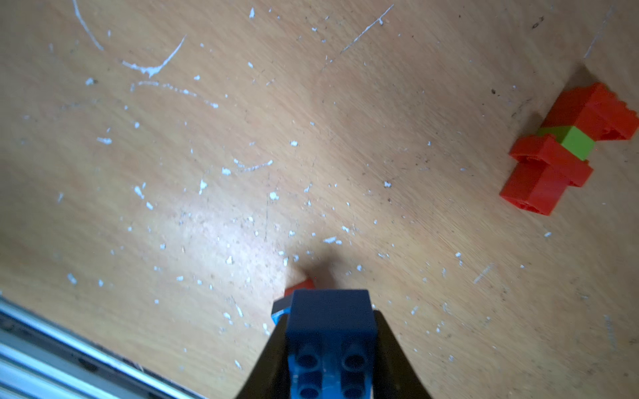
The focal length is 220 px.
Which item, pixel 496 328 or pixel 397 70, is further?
pixel 496 328

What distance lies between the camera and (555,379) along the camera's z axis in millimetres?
311

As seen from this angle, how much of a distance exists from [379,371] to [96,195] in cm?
26.9

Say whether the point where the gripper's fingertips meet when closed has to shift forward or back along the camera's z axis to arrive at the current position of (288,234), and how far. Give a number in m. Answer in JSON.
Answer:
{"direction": "forward", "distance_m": 0.136}

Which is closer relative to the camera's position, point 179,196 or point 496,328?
point 179,196

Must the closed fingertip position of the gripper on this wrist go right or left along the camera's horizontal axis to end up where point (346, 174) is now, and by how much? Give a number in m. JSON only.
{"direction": "right", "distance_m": 0.023}

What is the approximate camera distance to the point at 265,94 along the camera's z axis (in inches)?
7.97

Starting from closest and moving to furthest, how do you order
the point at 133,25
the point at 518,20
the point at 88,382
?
1. the point at 133,25
2. the point at 518,20
3. the point at 88,382

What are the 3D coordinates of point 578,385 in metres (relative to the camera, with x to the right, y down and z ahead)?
(0.363, 0.249, 0.317)

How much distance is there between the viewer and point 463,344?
0.283 m

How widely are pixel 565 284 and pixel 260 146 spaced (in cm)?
39.8

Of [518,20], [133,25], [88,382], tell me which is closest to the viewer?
[133,25]

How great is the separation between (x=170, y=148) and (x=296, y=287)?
6.84 inches

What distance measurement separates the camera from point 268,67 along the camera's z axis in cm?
19.8

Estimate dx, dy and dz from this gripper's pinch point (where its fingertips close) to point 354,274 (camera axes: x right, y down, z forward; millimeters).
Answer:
(34, 28, 152)

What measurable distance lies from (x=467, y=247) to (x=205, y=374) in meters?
0.328

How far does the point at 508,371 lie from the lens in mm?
299

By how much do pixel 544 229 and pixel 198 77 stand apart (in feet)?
1.298

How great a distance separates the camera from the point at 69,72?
7.27 inches

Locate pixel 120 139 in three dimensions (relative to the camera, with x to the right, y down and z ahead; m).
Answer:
(-0.180, -0.048, 0.198)

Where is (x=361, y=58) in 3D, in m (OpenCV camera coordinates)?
(0.035, -0.119, 0.204)

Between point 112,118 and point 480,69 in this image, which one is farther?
point 480,69

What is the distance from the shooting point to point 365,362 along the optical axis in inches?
2.86

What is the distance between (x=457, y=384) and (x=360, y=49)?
394 mm

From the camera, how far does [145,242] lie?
218mm

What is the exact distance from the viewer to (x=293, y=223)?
229mm

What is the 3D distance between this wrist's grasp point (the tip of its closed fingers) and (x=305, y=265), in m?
0.147
